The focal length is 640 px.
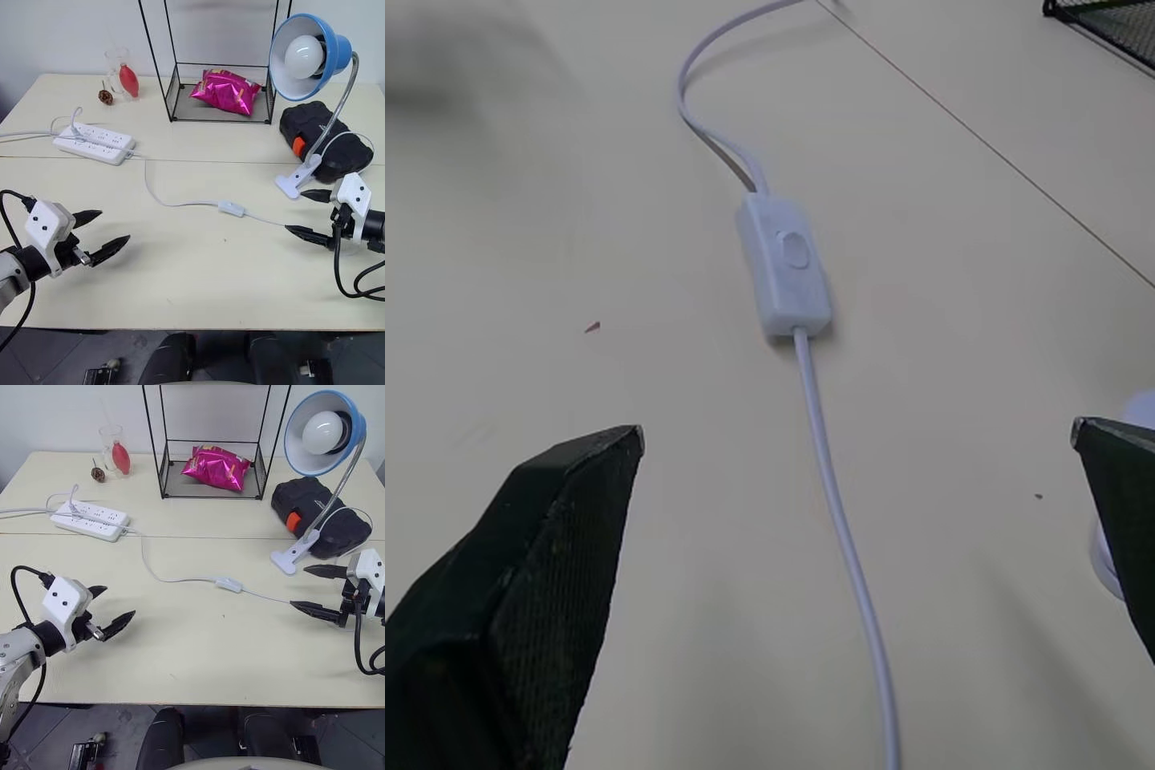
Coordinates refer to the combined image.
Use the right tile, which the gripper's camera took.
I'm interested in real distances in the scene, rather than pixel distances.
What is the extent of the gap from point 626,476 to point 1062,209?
306 mm

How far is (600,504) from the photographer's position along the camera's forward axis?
85 mm

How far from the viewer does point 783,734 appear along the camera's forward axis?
15.4 cm

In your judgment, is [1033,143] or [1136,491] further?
[1033,143]

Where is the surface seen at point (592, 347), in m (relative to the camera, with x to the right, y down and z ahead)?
(-0.065, -0.014, 0.237)

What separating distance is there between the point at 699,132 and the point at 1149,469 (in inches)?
11.76

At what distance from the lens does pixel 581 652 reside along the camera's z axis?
0.252 feet

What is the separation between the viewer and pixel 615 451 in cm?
9.3

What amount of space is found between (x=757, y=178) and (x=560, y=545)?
0.258m

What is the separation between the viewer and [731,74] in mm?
372

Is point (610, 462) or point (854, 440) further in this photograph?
point (854, 440)

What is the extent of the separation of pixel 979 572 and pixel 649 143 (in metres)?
0.253

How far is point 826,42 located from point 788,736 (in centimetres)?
40.9

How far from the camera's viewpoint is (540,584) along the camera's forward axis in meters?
0.066

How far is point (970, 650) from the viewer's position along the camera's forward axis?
0.177m

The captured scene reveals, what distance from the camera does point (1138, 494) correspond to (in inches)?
3.26

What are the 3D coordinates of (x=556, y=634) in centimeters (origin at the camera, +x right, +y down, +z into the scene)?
(-2.3, 2.7, 7.0)

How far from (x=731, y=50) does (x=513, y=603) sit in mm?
402

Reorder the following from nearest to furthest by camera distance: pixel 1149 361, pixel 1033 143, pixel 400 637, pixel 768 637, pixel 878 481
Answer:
pixel 400 637
pixel 768 637
pixel 878 481
pixel 1149 361
pixel 1033 143

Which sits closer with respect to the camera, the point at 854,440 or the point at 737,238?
the point at 854,440

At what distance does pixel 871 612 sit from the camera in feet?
0.591

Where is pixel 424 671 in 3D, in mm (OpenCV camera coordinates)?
(-30, 25, 56)

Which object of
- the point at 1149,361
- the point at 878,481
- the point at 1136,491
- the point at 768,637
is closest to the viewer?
the point at 1136,491
